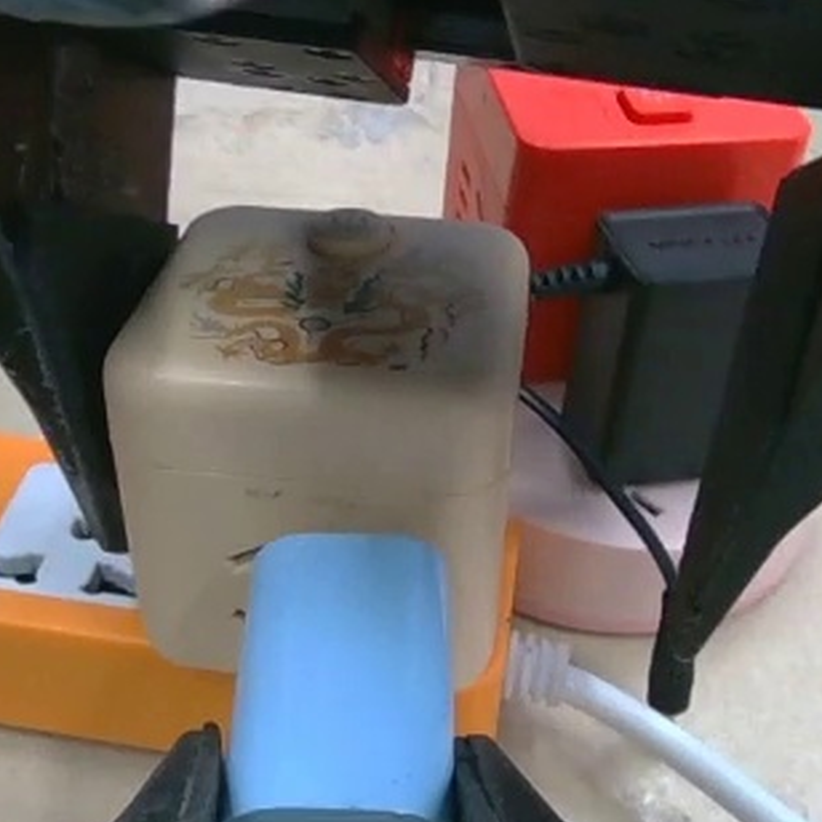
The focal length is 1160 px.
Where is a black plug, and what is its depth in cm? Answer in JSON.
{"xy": [663, 342], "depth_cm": 21.3}
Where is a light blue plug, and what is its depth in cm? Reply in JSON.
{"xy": [345, 716], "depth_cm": 13.0}
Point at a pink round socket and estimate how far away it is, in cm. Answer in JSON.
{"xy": [585, 572], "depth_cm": 23.6}
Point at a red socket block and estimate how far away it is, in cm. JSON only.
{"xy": [625, 169], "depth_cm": 21.9}
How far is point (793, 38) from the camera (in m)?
0.099
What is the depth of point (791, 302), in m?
0.146
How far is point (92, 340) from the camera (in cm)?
16.9
